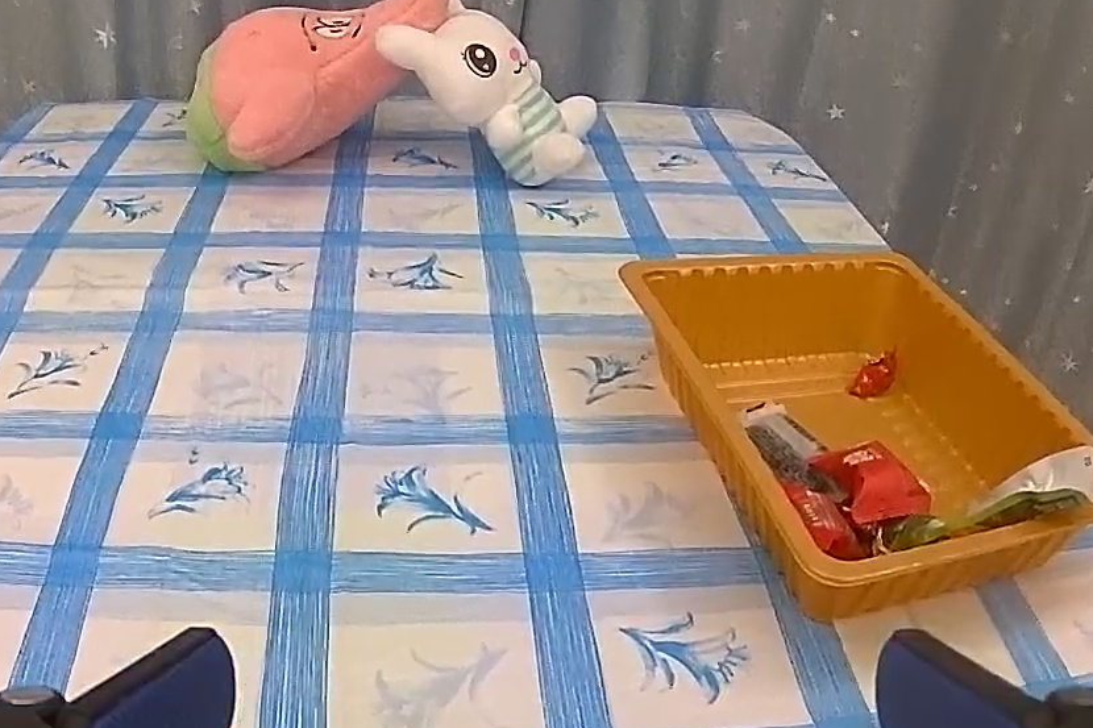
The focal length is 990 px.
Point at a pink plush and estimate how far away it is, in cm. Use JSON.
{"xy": [287, 79], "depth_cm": 72.2}
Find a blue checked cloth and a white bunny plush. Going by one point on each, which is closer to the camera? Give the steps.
Blue checked cloth: at (353, 412), depth ≈ 54.3 cm
White bunny plush: at (469, 61), depth ≈ 73.0 cm
Compare the depths: 54.3 < 73.0
Answer: blue checked cloth
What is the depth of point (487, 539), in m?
0.475
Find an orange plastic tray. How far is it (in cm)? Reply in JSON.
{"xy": [763, 329], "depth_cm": 61.5}
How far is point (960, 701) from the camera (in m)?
0.110
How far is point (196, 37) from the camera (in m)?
0.929
